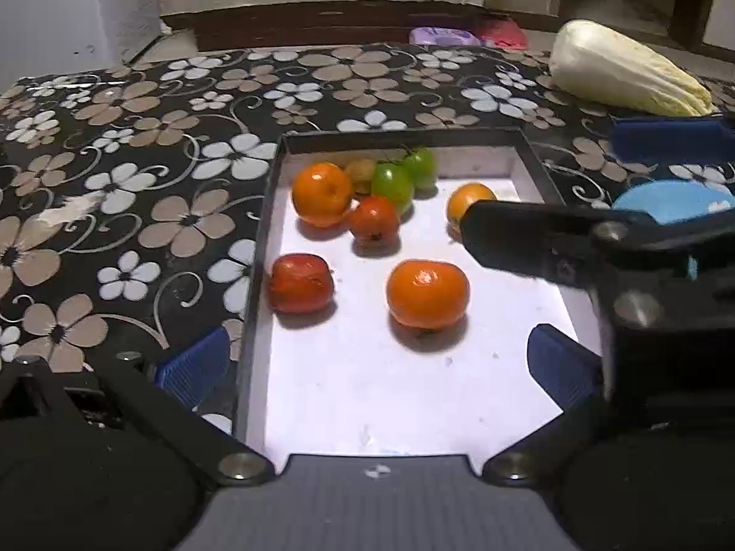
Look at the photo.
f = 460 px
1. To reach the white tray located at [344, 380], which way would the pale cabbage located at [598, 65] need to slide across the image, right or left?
left
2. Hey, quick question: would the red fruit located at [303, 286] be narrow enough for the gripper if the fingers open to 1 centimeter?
no
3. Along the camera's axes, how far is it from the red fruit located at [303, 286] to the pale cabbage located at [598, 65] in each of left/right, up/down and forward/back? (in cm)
right 26.2 / up 19.2 / forward 18.7
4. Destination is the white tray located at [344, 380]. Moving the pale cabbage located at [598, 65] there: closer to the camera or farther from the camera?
closer
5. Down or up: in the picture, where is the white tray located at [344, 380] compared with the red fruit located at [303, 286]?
down
